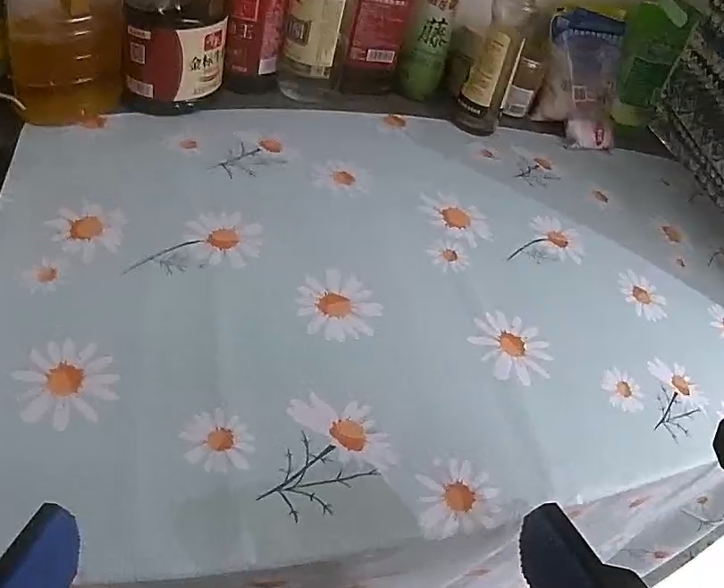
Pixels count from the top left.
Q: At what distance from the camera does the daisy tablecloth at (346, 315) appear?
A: About 38 centimeters from the camera.
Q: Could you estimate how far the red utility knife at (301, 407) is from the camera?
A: This image doesn't seem to have a red utility knife in it.
